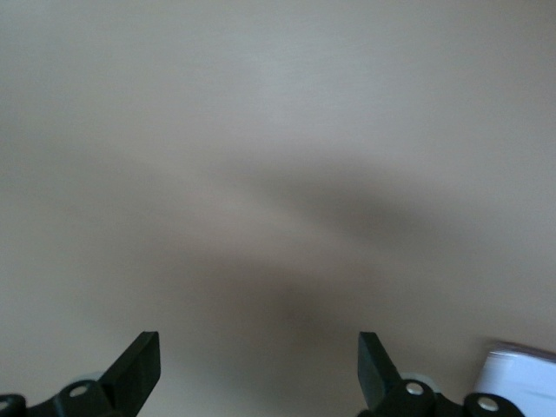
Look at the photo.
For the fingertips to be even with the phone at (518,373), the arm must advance 10.2 cm.
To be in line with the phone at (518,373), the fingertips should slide 20.4 cm right.
